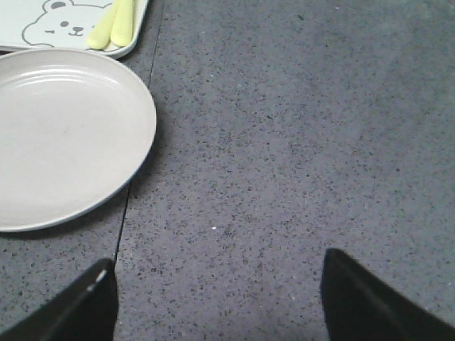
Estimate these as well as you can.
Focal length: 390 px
### How big is the sideways gap from the hand to the off-white plate at (60, 121), and which way? I need it in centimetres. Reply in plain English.
14.9 cm left or so.

### How much further along its pointing direction must the tool tip go to reach the level of the off-white plate at (60, 121)? I need it in centimetres. Reply in plain English.
Close to 26.2 cm.

